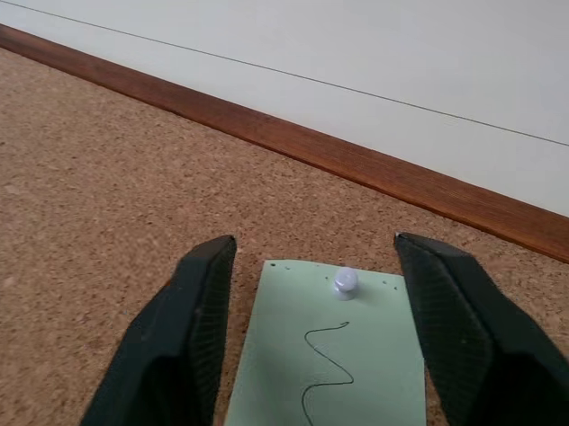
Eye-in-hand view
[INFO] lens-to-pinned green note seen at x=331, y=375 distance (centimetres): 9.6
[INFO] distance from camera to the spot at x=31, y=147 (centimetres): 16.1
[INFO] estimated depth of the spot at x=326, y=322 (centimetres): 10.5
[INFO] the pinned green note seen at x=331, y=375 distance from the spot at x=395, y=105 (centimetres): 14.4
[INFO] point-to-point distance the spot at x=131, y=262–the spot at x=31, y=147 (centimetres): 9.0
[INFO] camera-to-spot at x=395, y=105 distance (centimetres): 18.8
[INFO] the spot at x=58, y=150 distance from viewpoint (centimetres): 15.9
[INFO] lens-to-spot at x=338, y=150 distance (centimetres): 14.8
